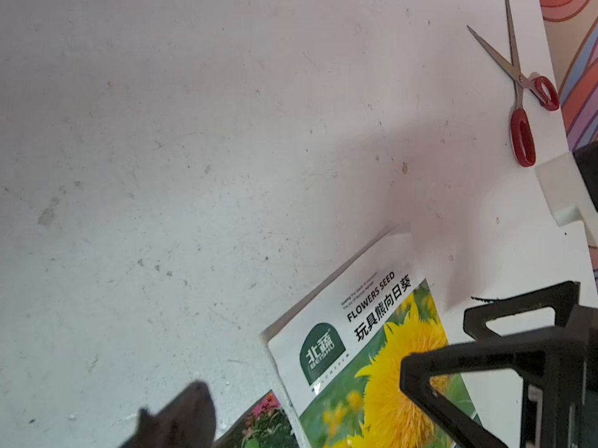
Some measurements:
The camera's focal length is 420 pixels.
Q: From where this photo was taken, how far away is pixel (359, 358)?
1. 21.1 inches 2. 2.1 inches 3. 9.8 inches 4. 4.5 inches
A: 3
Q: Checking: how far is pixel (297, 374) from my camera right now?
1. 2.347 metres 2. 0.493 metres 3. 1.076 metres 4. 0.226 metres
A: 4
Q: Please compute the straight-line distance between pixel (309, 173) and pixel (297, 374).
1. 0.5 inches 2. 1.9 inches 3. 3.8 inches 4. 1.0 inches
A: 3
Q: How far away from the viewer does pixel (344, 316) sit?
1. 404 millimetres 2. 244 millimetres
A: 2
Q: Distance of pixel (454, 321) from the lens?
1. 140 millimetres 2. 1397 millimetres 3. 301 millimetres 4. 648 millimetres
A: 3
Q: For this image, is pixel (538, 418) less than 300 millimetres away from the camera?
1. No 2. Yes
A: 2
